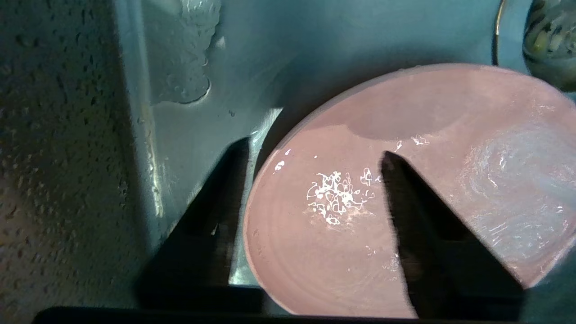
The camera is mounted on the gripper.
[INFO] the plate located at [341, 234] camera range: 0.18 m.
[INFO] the point at [221, 28] to the plate located at [341, 234] straight line: 0.13 m.
[INFO] farther of the point at [120, 207] and the point at [102, 114]: The point at [120, 207].
